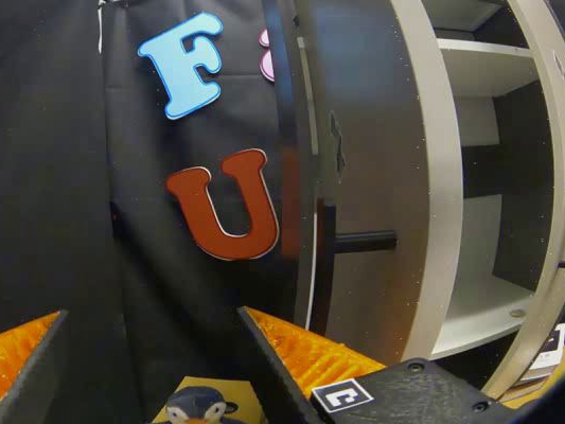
Query: What's the distance from my viewpoint to point (x=41, y=96)?
Result: 593 millimetres
Query: camera to point (x=186, y=200) distance pls
Result: 961 millimetres
Query: How distant is point (x=222, y=222) from point (x=207, y=387)?
Result: 525 millimetres
Query: Say the depth of point (x=27, y=0).
Result: 469 millimetres
Query: Which object lies further away from the lens, point (x=50, y=179) or point (x=222, y=222)?
Result: point (x=222, y=222)
Query: Point (x=4, y=275) from point (x=186, y=200), distance?
Result: 560 millimetres
Query: If I drew a straight line from point (x=50, y=179) to point (x=41, y=96), how long would it be?
Result: 233 millimetres
Query: How much distance separates the camera from point (x=207, y=387)?
Result: 565 millimetres
